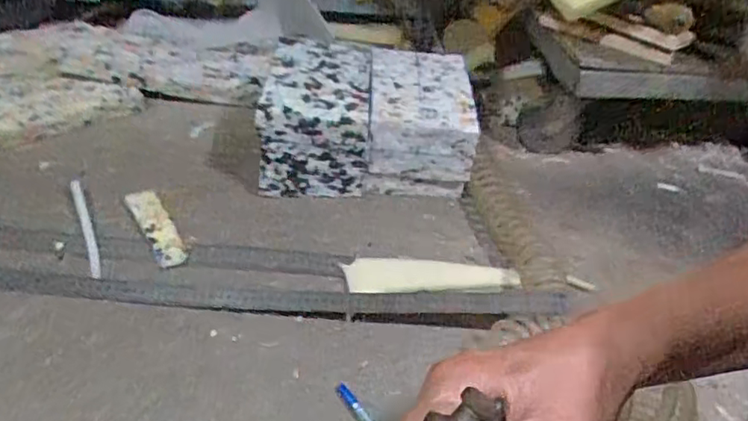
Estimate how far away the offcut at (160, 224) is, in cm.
75.3
